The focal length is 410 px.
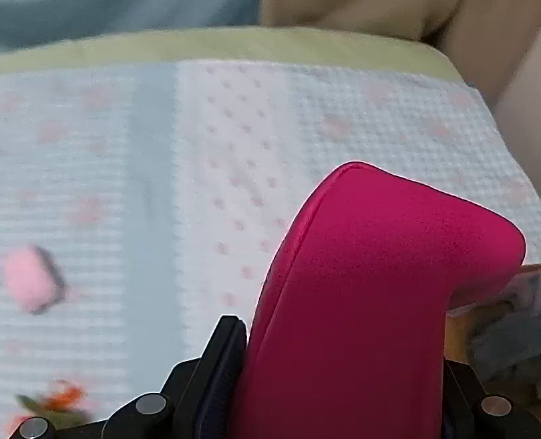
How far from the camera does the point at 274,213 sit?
0.474 metres

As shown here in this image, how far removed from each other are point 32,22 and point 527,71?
109.8 centimetres

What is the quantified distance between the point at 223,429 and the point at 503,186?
1.922ft

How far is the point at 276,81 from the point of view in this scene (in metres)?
0.602

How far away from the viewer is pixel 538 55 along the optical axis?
2.135ft

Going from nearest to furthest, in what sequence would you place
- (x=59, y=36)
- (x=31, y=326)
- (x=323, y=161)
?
1. (x=31, y=326)
2. (x=323, y=161)
3. (x=59, y=36)

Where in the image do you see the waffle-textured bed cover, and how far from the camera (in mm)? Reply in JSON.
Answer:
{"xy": [110, 189], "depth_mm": 471}

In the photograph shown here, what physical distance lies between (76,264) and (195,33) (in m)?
0.462

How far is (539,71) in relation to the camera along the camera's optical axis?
0.655m

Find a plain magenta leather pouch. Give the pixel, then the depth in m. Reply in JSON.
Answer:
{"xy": [358, 349], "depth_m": 0.084}

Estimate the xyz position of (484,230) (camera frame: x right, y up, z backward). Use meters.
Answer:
(0.052, -0.002, -0.091)

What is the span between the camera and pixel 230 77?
597mm

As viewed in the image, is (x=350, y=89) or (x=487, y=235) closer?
(x=487, y=235)

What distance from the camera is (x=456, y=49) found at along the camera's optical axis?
722mm

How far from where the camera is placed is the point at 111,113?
1.768 feet

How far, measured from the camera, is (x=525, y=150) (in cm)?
72.7

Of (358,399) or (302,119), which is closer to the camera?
(358,399)

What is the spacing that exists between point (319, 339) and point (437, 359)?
0.026 m

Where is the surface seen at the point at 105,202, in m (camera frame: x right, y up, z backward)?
(-0.196, 0.021, -0.462)
